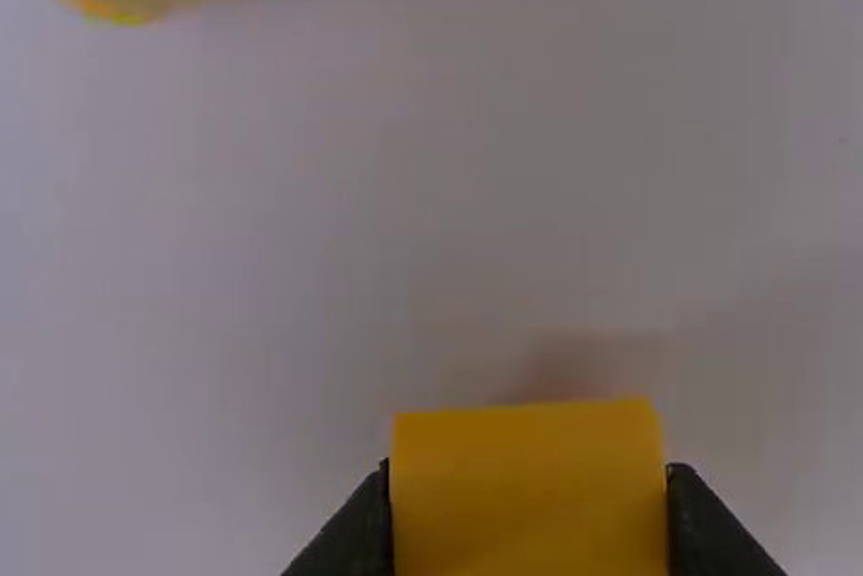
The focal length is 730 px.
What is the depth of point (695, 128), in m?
0.09
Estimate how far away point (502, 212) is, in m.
0.09
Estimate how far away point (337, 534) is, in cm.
7.4
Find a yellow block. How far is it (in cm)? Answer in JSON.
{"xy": [530, 513], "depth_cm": 8.3}
